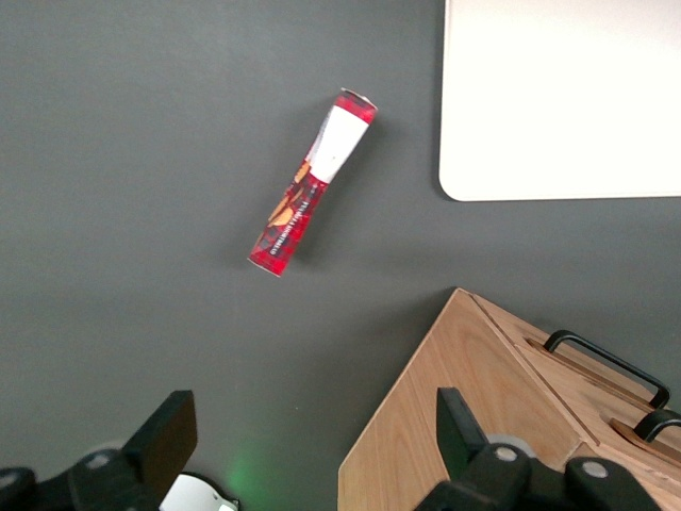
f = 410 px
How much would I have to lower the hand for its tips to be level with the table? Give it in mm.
399

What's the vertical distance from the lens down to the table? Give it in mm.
541

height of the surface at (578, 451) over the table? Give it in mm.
317

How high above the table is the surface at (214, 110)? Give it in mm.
0

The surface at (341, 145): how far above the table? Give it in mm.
104

